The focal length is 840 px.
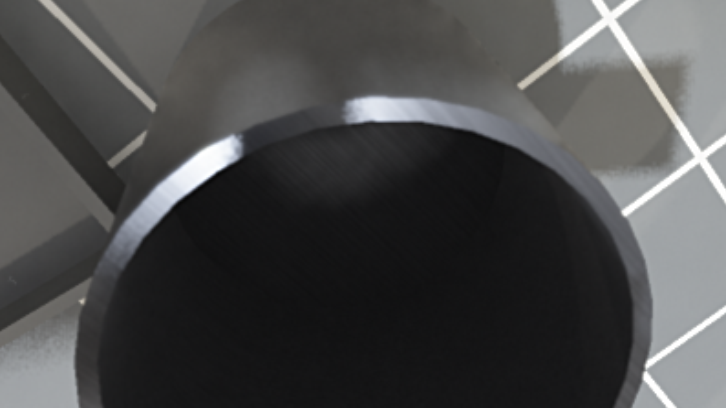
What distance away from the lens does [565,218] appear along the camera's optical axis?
0.155 metres

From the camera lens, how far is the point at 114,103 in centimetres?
18.9

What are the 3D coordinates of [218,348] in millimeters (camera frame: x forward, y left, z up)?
(178, 30, -30)

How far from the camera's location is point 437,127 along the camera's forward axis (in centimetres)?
19.4

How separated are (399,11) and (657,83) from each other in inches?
3.09

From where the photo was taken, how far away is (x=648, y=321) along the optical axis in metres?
0.126

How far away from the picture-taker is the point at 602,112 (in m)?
0.201

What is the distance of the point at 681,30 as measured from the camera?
0.636 ft

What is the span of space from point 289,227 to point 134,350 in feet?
0.209

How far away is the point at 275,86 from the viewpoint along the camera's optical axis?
11.8cm

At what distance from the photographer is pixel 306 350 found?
0.194 meters

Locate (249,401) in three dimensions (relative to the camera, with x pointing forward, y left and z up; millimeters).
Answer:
(171, 22, -39)
